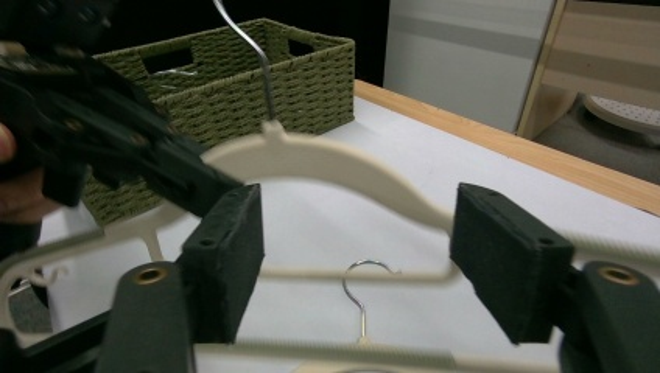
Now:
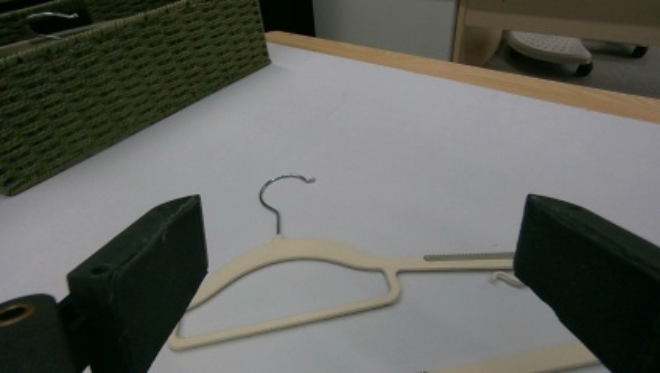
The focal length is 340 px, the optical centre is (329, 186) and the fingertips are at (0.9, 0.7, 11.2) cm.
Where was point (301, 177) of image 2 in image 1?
[385, 267]
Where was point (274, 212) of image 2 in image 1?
[358, 307]
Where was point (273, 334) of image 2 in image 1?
out of view
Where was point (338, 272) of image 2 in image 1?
out of view
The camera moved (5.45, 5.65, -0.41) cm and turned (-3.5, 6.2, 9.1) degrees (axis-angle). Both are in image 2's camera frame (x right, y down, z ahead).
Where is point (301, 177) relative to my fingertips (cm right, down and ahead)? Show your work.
In image 1: (385, 267)
Lens distortion: small
With the camera's turn undone = (385, 267) rotated by (3.5, -6.2, -9.1) degrees = (358, 238)
Shift in y = 238 - 177 = 61 px
Pixels from centre = 238 - 186 = 52 px
Depth = (focal length * move down - pixels from centre * move ahead) / shift = (340 * 5.65 - 52 * (-0.41)) / 61 = (1921 - (-21.32)) / 61 = 1942.32 / 61 = 31.8 cm
Right of the camera = (x - centre x) * depth / focal length = (301 - 329) * 31.8 / 340 = -2.6 cm
Down from the camera = (y - centre y) * depth / focal length = (177 - 186) * 31.8 / 340 = -0.8 cm
Offset = (right, down, depth) - fingertips = (-2.6, -0.8, 31.8) - (0.9, 0.7, 11.2) = (-3.5, -1.5, 20.6) cm
Is that point where the fingertips would close? no
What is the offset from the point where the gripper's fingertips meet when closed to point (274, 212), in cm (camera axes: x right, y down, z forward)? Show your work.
In image 1: (358, 307)
Lens distortion: small
With the camera's turn undone = (358, 307) rotated by (3.5, -6.2, -9.1) degrees = (338, 280)
Shift in y = 280 - 212 = 68 px
Pixels from centre = 280 - 186 = 94 px
Depth = (focal length * move down - pixels from centre * move ahead) / shift = (340 * 5.65 - 94 * (-0.41)) / 68 = (1921 - (-38.54)) / 68 = 1959.54 / 68 = 28.8 cm
Right of the camera = (x - centre x) * depth / focal length = (274 - 329) * 28.8 / 340 = -4.7 cm
Down from the camera = (y - centre y) * depth / focal length = (212 - 186) * 28.8 / 340 = 2.2 cm
Offset = (right, down, depth) - fingertips = (-4.7, 2.2, 28.8) - (0.9, 0.7, 11.2) = (-5.6, 1.5, 17.6) cm
Is that point where the fingertips would close? no
